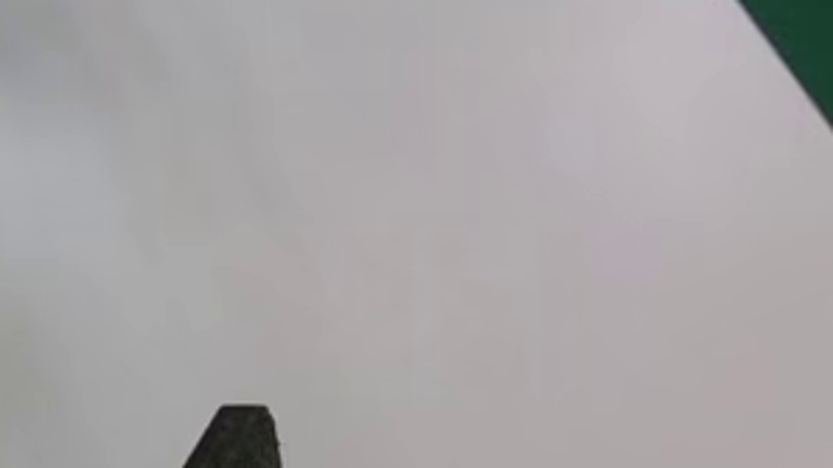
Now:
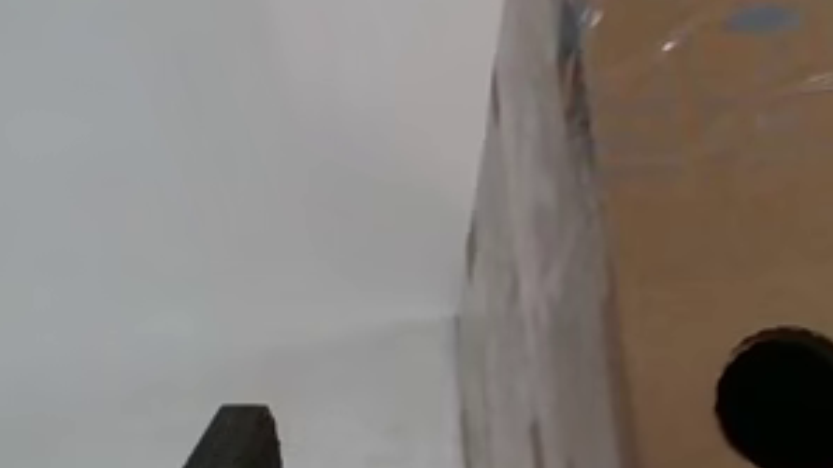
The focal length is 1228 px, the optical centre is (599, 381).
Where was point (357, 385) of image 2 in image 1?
out of view
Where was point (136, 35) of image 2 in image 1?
out of view
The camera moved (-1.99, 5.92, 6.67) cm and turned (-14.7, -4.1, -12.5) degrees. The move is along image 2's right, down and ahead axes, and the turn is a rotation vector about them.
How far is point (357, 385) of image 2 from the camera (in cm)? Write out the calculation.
In image 1: out of view, so can't triangulate
Depth ≈ 38.5 cm
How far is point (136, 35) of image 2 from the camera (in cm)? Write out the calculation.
In image 1: out of view, so can't triangulate
Depth ≈ 40.6 cm
